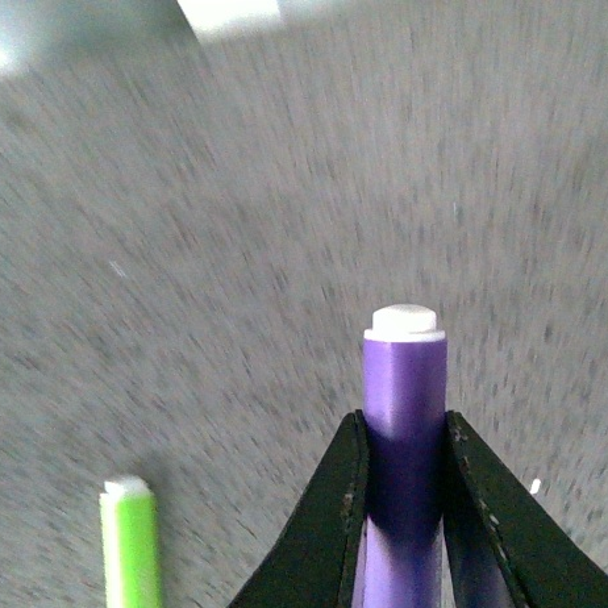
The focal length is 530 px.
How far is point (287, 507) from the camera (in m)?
0.172
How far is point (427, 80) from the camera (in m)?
0.195
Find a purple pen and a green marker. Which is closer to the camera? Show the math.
Purple pen: at (405, 349), depth ~ 8.9 cm
Green marker: at (128, 503), depth ~ 17.3 cm
Depths: 8.9 < 17.3
Answer: purple pen
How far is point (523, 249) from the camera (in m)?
0.179
